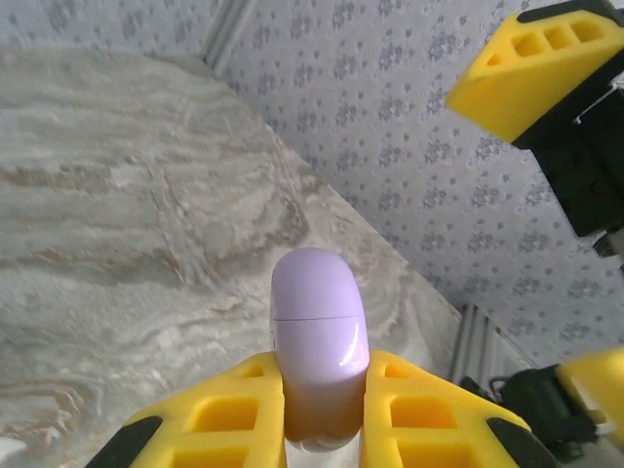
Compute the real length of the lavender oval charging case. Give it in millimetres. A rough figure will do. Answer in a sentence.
It measures roughly 44mm.

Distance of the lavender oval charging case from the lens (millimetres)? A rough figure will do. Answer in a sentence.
The lavender oval charging case sits about 79mm away.

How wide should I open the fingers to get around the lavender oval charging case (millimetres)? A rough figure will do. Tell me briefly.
Just about 19mm.

